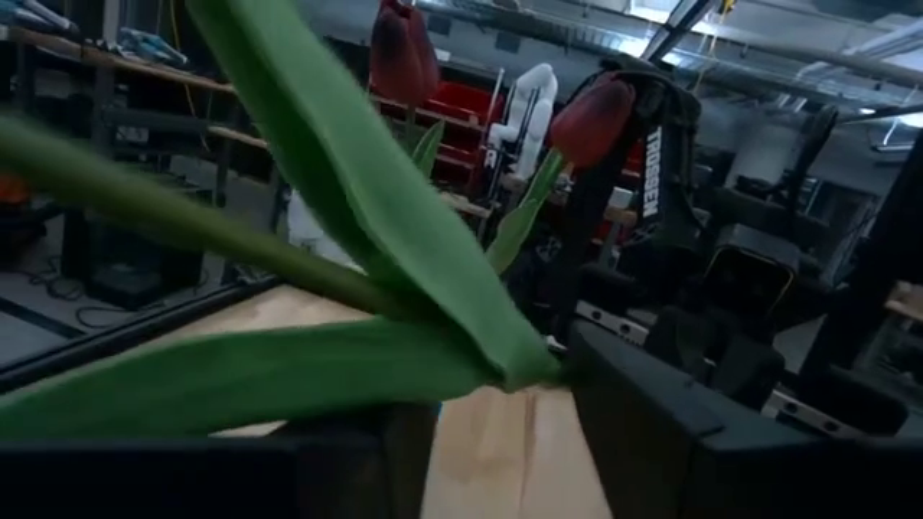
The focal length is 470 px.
The straight-line distance between the gripper tips and the green leaf at (206, 384) is 6 cm.
